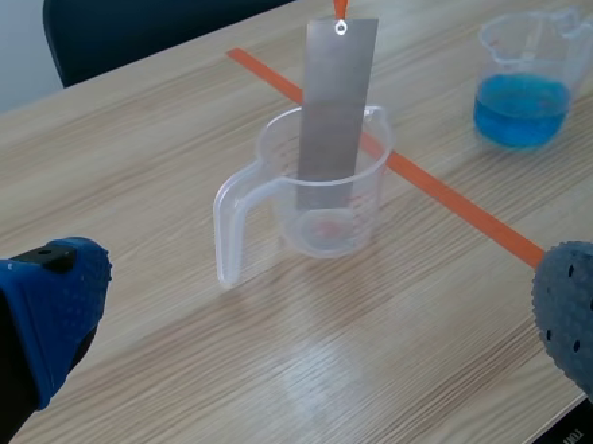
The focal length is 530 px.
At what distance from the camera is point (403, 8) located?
72.3 cm

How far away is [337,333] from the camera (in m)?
0.356

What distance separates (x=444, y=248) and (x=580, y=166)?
0.158m

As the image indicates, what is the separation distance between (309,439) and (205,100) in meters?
0.404

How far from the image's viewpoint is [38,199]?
0.486 m

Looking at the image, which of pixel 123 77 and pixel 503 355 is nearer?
pixel 503 355

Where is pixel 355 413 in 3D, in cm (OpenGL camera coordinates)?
(3.5, -11.6, -31.2)

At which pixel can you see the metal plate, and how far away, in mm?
[334,88], 343 mm

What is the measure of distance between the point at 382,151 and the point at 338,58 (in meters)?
0.070

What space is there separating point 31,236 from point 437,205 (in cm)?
34.6

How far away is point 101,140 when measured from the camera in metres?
0.550

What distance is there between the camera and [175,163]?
511mm

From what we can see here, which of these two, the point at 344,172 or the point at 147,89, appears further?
the point at 147,89

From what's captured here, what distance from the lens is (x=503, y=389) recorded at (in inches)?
12.52

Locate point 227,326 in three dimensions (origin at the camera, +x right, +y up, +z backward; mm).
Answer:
(-49, -73, -366)

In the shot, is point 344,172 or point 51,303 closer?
point 51,303

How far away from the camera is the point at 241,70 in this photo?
63.3cm

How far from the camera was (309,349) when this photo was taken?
0.348 meters
